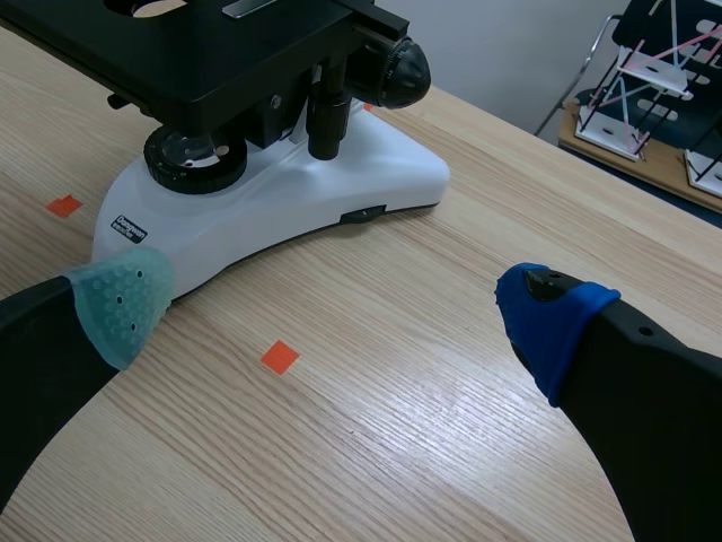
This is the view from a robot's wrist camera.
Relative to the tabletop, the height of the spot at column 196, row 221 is six centimetres.
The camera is twenty-nine centimetres above the tabletop.
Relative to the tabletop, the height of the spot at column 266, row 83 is seventeen centimetres.
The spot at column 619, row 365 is twenty-two centimetres above the tabletop.
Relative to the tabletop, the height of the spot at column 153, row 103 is eighteen centimetres.
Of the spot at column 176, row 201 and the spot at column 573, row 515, the spot at column 573, row 515 is lower.
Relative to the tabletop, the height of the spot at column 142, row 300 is nineteen centimetres.
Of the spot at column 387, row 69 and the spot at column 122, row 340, the spot at column 122, row 340 is higher.
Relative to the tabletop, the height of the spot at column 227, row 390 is zero centimetres.
